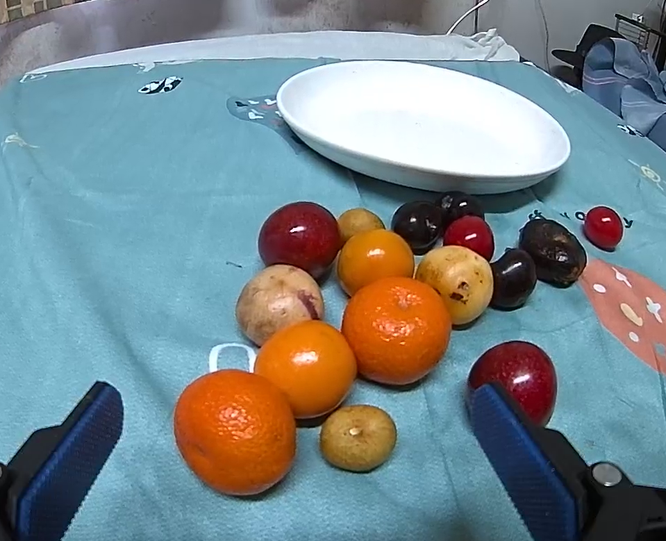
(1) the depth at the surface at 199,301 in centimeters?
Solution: Roughly 20.8 cm
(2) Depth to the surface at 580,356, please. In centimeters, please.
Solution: Roughly 18.6 cm
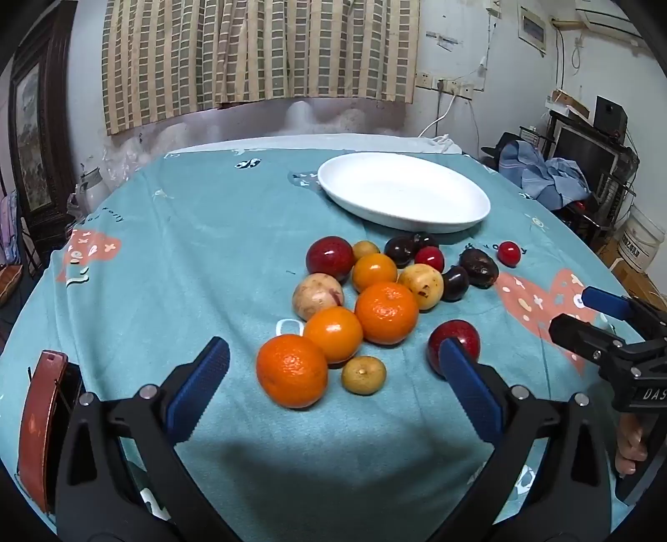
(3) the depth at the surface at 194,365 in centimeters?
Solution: Roughly 7.9 cm
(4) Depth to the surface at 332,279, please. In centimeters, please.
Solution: Roughly 19.7 cm
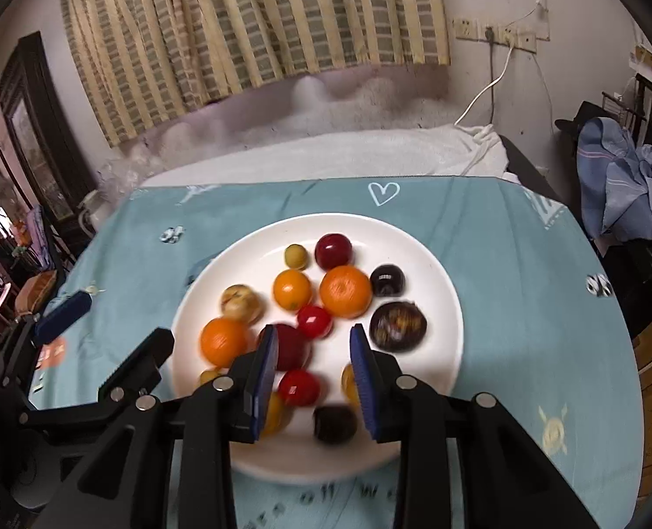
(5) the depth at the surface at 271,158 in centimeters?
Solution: Roughly 49.0 cm
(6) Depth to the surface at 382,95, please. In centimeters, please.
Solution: Roughly 80.1 cm
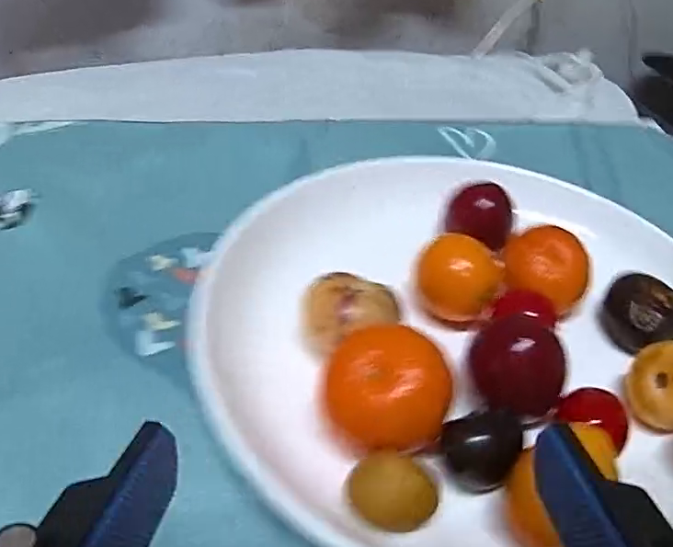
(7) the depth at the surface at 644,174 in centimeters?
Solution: Roughly 36.5 cm
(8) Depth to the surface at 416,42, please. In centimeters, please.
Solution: Roughly 103.4 cm
